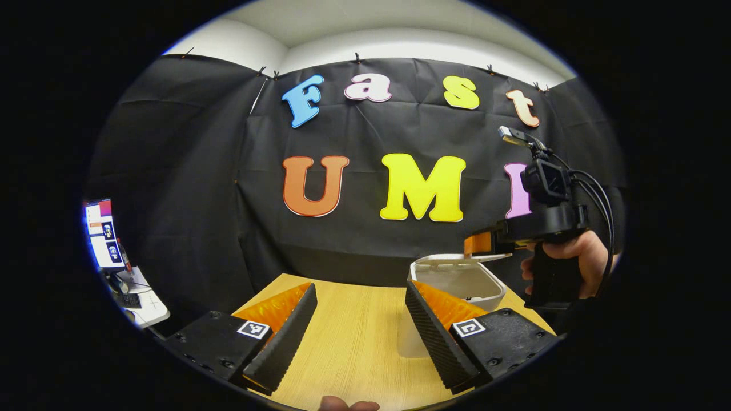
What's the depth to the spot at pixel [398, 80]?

~577 mm

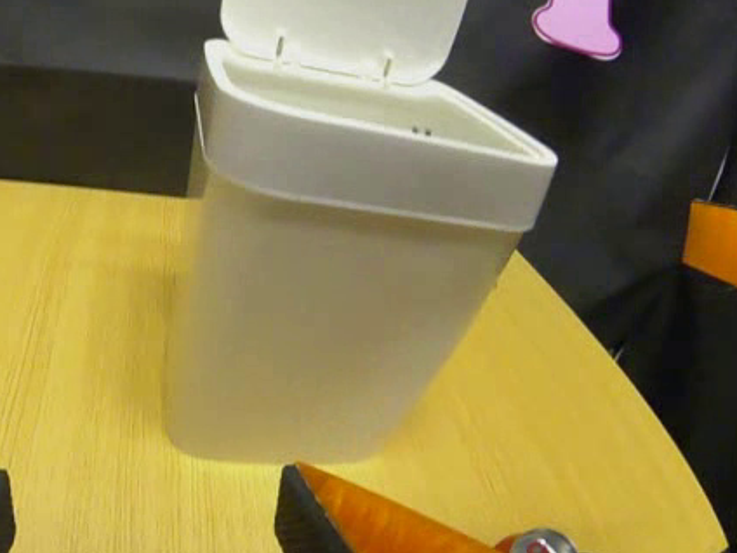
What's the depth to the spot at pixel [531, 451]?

~438 mm

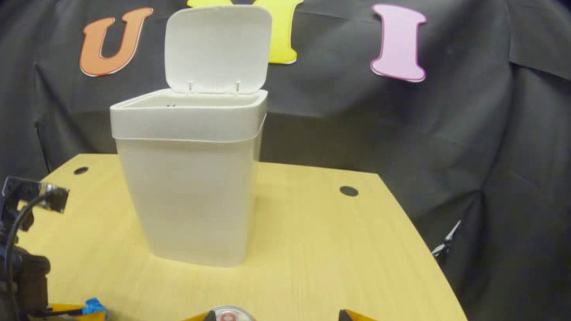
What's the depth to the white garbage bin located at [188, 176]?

~292 mm

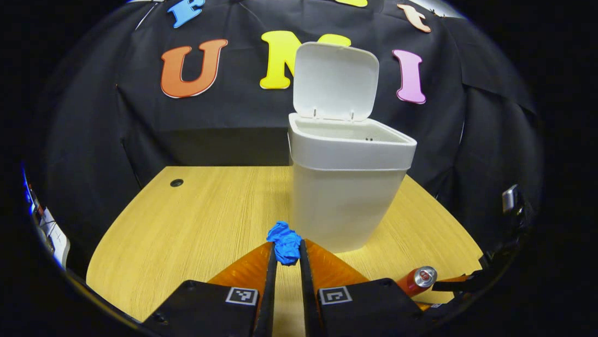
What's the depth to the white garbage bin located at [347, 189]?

~235 mm

